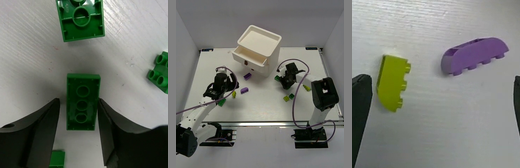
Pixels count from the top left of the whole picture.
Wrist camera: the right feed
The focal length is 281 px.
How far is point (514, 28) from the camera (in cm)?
31.3
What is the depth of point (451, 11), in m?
0.290
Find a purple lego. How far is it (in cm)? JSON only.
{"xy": [475, 55], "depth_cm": 26.4}
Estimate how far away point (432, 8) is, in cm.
28.4
